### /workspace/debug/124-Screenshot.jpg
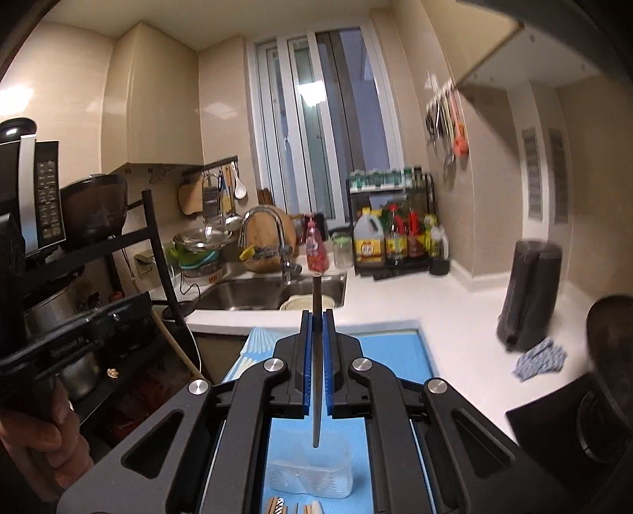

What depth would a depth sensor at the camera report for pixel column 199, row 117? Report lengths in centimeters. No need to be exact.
roughly 112 cm

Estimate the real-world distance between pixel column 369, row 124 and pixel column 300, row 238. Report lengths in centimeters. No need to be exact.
roughly 71 cm

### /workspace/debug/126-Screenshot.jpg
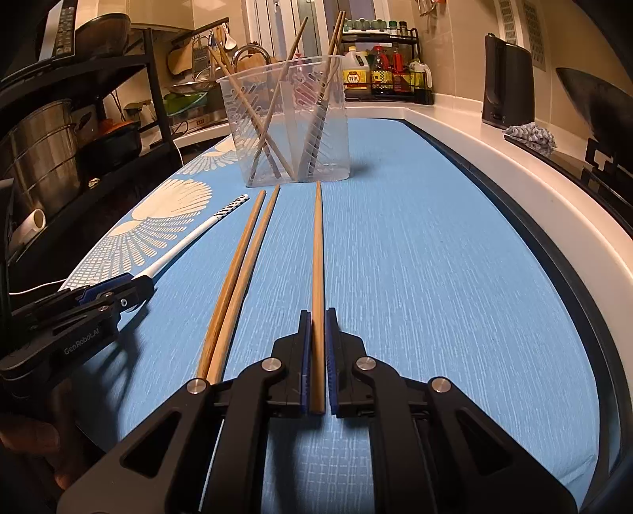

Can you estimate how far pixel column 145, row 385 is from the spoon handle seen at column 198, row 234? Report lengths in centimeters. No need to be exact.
roughly 16 cm

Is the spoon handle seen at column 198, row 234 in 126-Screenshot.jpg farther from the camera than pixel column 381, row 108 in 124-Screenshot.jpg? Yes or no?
no

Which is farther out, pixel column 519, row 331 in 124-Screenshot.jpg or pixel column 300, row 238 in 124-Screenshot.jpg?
pixel column 300, row 238 in 124-Screenshot.jpg

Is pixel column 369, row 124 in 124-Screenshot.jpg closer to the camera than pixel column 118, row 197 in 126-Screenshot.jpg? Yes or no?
no

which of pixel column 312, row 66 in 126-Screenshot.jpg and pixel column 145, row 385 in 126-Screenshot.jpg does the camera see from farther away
pixel column 312, row 66 in 126-Screenshot.jpg

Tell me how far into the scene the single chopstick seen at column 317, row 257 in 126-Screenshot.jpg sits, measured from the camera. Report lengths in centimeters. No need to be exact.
roughly 17 cm

